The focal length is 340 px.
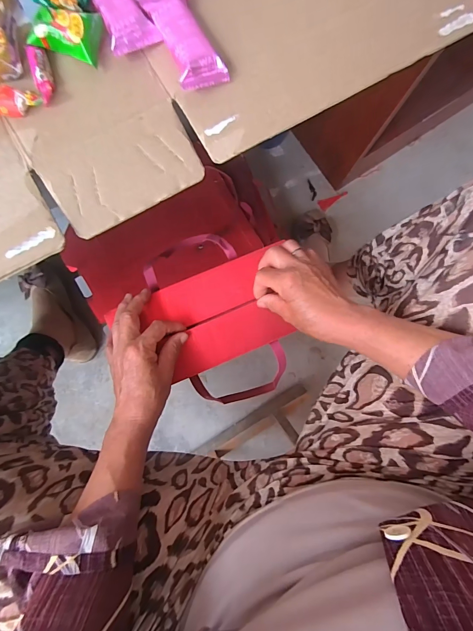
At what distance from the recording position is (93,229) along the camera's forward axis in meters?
0.316

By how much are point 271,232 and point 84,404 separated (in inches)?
21.30

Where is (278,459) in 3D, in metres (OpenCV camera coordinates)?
(0.051, 0.172, 0.401)

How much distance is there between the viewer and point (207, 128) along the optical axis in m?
0.312

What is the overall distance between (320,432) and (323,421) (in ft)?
0.048

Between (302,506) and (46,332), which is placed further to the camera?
(46,332)

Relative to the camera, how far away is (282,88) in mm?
314

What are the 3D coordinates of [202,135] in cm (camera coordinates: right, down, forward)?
(-3.2, -16.8, 31.3)

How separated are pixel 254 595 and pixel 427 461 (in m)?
0.201

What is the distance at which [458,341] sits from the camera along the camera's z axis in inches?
11.40

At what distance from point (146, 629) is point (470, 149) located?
1.111 m

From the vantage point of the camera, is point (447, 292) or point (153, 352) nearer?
point (447, 292)

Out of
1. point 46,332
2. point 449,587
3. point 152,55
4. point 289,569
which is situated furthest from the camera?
point 46,332

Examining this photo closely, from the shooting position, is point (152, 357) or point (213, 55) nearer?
point (213, 55)

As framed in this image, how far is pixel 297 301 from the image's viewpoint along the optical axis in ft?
1.203

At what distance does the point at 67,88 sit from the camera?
0.302m

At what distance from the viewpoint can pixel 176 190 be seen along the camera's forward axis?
1.074 ft

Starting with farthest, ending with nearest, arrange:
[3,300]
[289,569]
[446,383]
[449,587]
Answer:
1. [3,300]
2. [446,383]
3. [289,569]
4. [449,587]

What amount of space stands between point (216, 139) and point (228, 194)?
341 millimetres

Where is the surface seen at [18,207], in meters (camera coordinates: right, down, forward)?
(-0.190, -0.094, 0.293)

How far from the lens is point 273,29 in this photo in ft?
1.055

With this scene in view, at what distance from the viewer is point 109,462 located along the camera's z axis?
32.9 cm

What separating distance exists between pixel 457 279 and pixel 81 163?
0.373 metres
